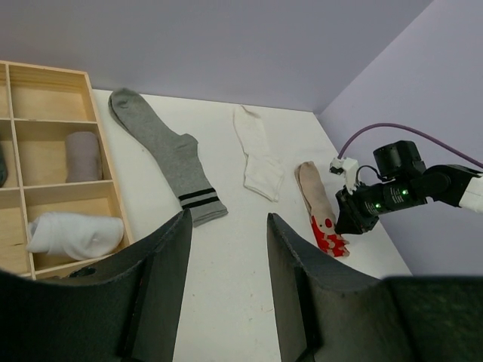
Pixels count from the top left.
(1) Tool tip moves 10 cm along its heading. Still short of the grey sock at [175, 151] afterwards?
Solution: Yes.
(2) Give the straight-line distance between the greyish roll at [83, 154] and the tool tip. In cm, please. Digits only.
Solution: 35.6
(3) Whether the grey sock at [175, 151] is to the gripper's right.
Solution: No.
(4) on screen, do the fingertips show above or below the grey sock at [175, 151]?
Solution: Below.
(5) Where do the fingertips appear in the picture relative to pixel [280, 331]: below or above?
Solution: Above.
